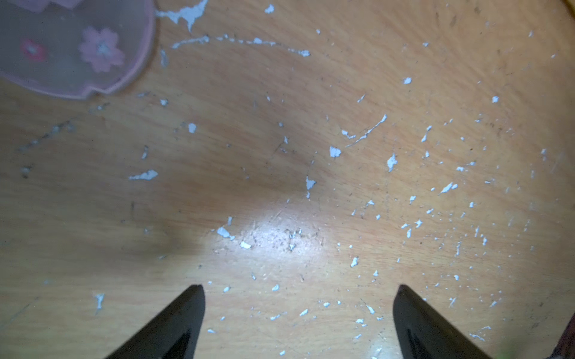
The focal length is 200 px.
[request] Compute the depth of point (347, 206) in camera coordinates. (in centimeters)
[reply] 14.6 centimeters or so.
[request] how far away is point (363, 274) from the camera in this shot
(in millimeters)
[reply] Roughly 168 millimeters from the viewpoint.
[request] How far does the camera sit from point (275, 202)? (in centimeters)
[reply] About 12.6 centimeters.
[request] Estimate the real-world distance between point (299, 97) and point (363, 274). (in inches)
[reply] Around 5.6 inches, point to point.
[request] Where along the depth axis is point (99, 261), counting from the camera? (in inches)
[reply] Depth: 4.0 inches.
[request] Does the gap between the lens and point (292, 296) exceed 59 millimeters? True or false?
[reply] True
